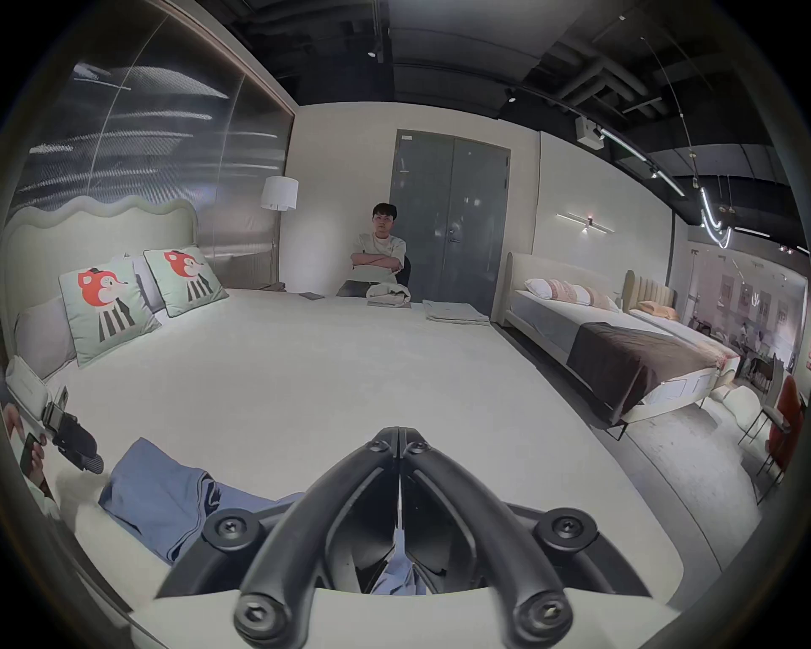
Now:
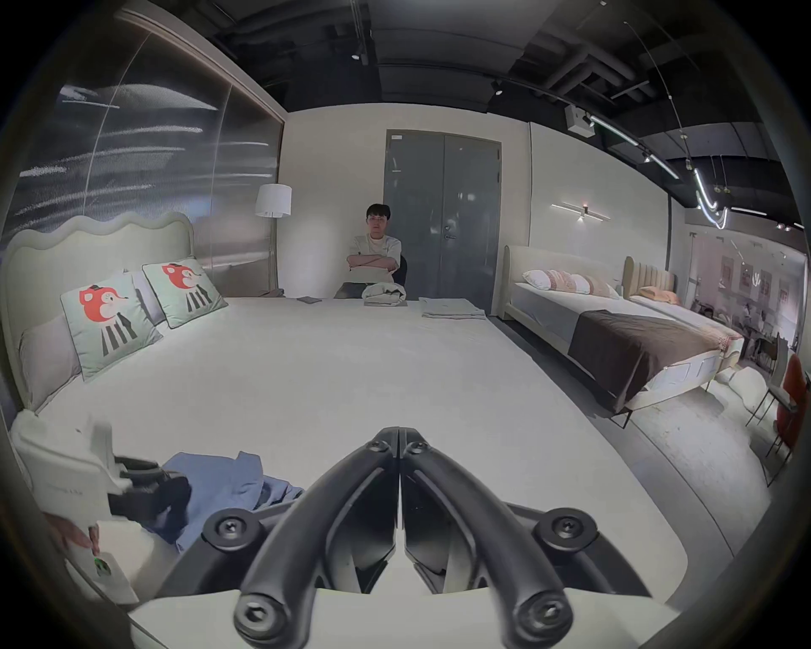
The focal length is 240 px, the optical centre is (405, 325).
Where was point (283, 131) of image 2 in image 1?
[293, 124]
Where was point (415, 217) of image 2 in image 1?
[420, 219]
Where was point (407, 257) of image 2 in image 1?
[411, 258]
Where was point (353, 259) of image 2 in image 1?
[357, 257]
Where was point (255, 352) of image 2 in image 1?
[256, 346]
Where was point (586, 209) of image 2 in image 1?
[590, 221]
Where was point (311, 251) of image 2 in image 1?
[315, 246]
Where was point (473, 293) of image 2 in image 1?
[475, 298]
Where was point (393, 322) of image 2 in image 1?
[397, 323]
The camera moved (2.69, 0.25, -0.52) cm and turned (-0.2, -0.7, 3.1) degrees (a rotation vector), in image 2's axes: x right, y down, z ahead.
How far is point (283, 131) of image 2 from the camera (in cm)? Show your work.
Match in image 1: (293, 124)
Lens distortion: too large to triangulate
Depth by eye ≈ 216.9 cm
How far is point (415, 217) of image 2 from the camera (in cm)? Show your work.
Match in image 1: (420, 219)
Lens distortion: small
Without the rotation = (420, 219) rotated by (0.2, 0.7, -3.1) degrees = (417, 217)
Shift in x = 417 − 415 = 2 px, too small to triangulate
Depth by eye ≈ 263.5 cm
